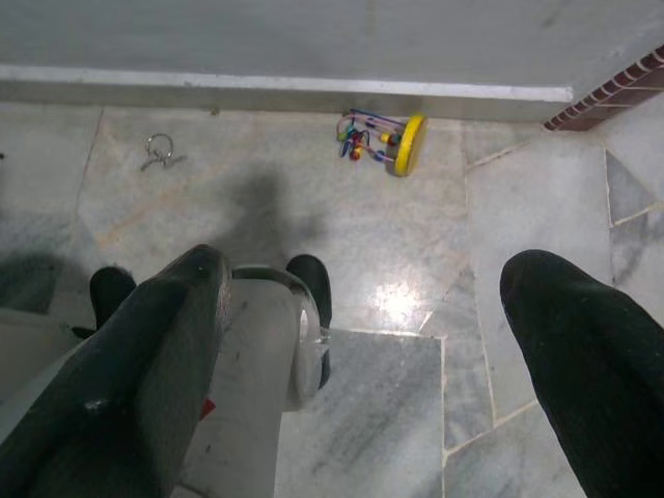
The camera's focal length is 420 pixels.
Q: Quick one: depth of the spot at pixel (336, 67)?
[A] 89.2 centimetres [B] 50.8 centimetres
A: [B]
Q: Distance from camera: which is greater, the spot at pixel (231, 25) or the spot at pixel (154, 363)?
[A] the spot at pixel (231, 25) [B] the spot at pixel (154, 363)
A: [A]
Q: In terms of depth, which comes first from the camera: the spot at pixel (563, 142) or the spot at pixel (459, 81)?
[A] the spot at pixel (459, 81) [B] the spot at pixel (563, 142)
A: [A]
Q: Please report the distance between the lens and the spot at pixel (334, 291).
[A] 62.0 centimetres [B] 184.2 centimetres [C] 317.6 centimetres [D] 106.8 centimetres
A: [A]
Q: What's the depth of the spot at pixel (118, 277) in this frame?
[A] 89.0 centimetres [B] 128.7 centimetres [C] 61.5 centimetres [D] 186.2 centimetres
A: [C]
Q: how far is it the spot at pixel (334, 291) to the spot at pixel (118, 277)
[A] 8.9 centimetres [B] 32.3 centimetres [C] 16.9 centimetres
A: [B]
